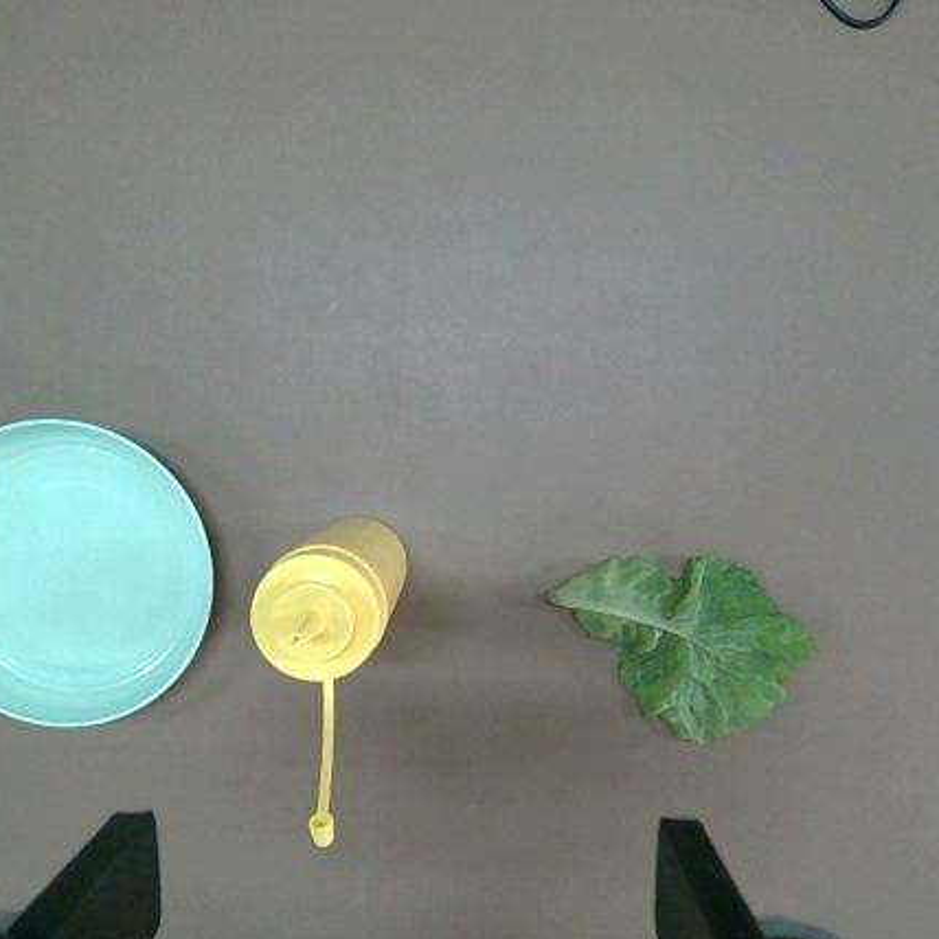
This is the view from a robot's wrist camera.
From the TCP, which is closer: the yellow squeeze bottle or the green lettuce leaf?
the yellow squeeze bottle
